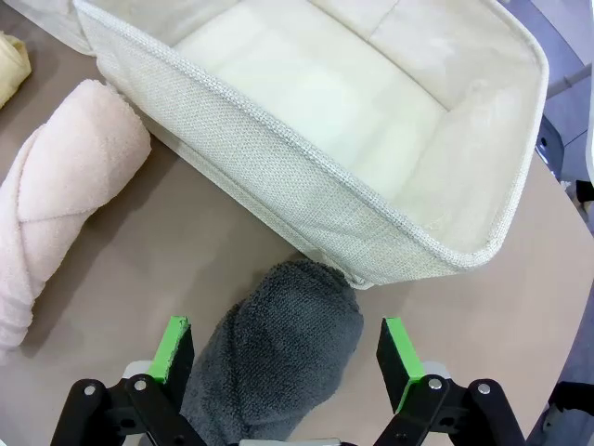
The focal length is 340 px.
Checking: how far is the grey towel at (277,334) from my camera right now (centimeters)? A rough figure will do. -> About 17 centimeters.
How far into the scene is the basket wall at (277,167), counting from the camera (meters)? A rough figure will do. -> About 0.15 meters.
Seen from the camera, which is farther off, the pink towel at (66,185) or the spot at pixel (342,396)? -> The spot at pixel (342,396).
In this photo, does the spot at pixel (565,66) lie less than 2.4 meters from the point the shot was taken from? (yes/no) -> Yes.
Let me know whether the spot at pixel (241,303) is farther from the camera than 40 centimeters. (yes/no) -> No.
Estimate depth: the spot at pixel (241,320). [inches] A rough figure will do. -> About 7 inches.
